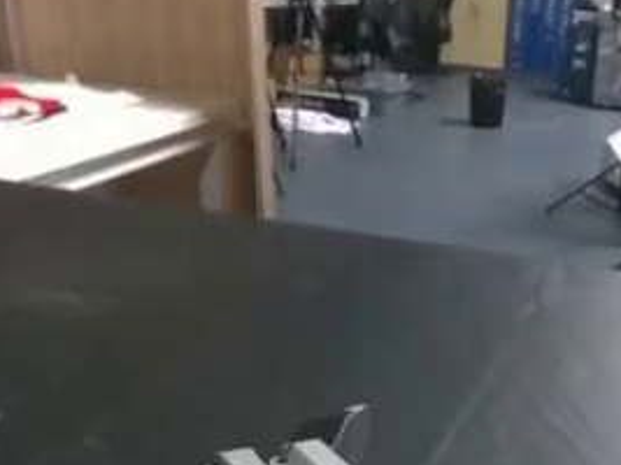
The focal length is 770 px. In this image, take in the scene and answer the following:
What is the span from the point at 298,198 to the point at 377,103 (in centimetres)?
241.7

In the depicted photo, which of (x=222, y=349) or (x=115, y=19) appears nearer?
(x=222, y=349)

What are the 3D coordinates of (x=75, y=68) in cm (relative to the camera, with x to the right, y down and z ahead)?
(-46.5, -33.6, 171.1)

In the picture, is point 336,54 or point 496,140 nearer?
point 496,140

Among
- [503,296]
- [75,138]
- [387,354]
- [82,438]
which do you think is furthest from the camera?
[75,138]

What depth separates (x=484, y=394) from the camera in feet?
1.467

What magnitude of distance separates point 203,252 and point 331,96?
471.6 cm

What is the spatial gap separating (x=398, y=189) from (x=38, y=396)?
3.352 m

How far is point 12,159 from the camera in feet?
3.285

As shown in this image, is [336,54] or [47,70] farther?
[336,54]

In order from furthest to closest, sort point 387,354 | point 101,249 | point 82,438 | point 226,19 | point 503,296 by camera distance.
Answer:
point 226,19
point 101,249
point 503,296
point 387,354
point 82,438

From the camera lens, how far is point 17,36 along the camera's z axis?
1.711m

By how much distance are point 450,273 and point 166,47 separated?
1.192 meters

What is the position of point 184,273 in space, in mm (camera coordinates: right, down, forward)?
(-94, 32, 637)

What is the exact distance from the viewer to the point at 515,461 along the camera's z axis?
384mm

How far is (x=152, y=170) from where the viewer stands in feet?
4.671

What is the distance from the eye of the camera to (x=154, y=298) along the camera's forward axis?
0.591 meters

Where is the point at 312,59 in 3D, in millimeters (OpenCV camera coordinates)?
(44, -1342, 6095)

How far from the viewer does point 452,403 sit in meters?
0.439

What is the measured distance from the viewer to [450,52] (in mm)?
7697

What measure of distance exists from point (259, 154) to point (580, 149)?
3.826m

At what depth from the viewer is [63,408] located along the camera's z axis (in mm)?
456

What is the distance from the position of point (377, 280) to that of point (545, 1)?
290.13 inches
